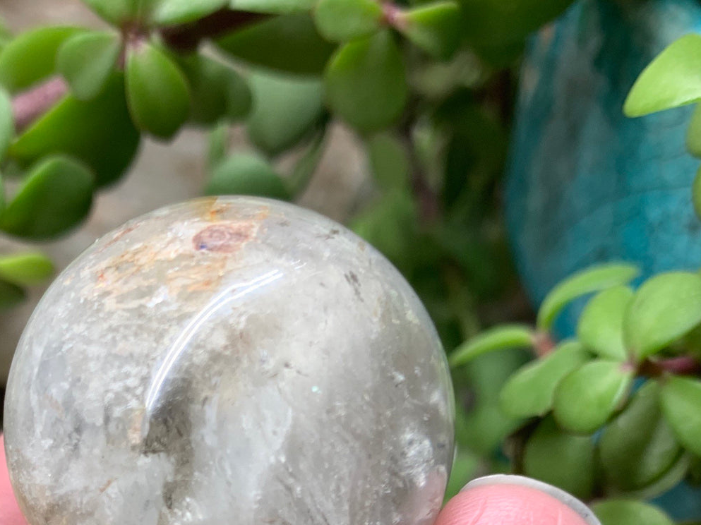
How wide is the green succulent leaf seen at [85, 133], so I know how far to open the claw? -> Close to 1.0cm.
